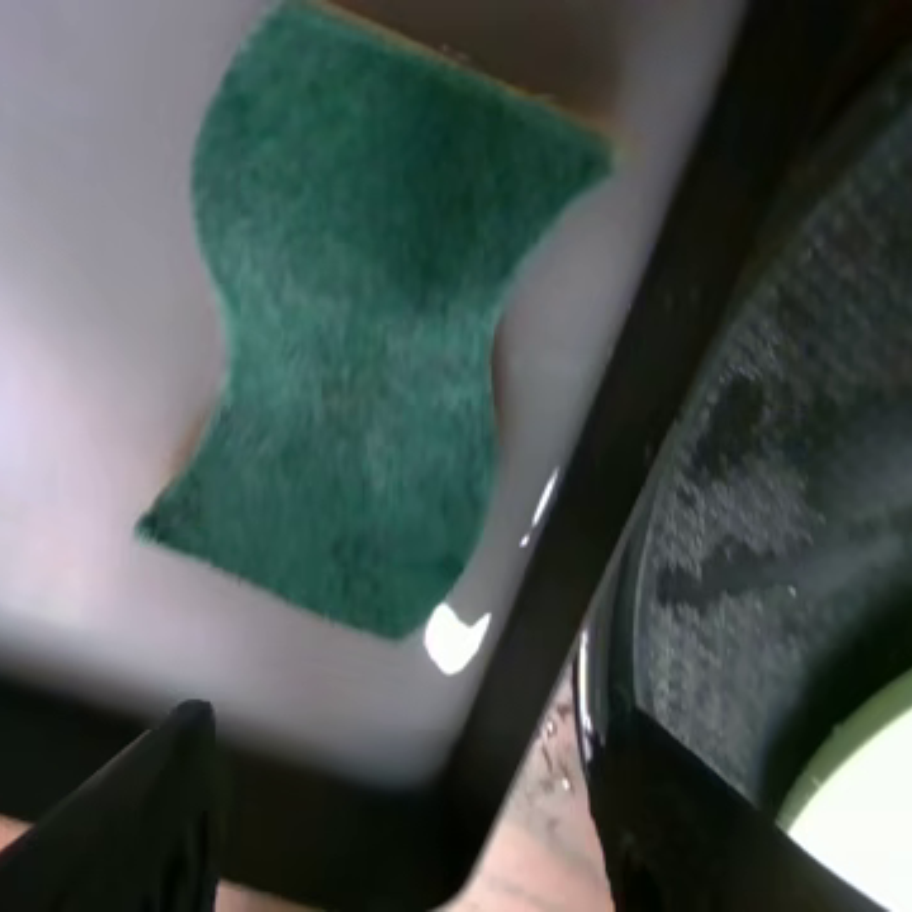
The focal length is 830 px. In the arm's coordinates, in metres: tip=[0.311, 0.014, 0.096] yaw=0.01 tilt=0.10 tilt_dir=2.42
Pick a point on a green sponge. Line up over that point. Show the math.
Green sponge: pixel (388, 173)
Spot straight below the gripper: (434, 477)
Gap right in the image ≈ -0.008 m
Gap up in the image ≈ 0.059 m
Image right, in the arm's axes = (cos(yaw), sin(yaw)) = (cos(0.01), sin(0.01)) = (1.000, 0.010)
Image up, in the arm's axes = (-sin(yaw), cos(yaw)) = (-0.010, 1.000)
Move = gap right × image right + gap up × image up = -0.008 × (1.000, 0.010) + 0.059 × (-0.010, 1.000) = (-0.009, 0.059) m
New position = tip + move = (0.311, 0.014) + (-0.009, 0.059) = (0.302, 0.073) m
Length of the move = √((-0.009)² + 0.059²) = 0.060 m
Lined up before the move (within 0.02 m)? 0.060 ≥ 0.02, so no
